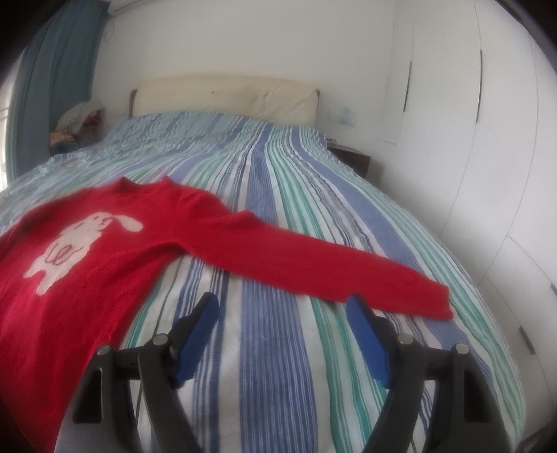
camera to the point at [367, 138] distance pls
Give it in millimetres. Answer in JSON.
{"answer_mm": 1716}
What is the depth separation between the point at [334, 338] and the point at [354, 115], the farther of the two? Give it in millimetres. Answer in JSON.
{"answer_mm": 1428}
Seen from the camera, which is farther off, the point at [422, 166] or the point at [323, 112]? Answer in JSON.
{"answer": "point at [323, 112]"}
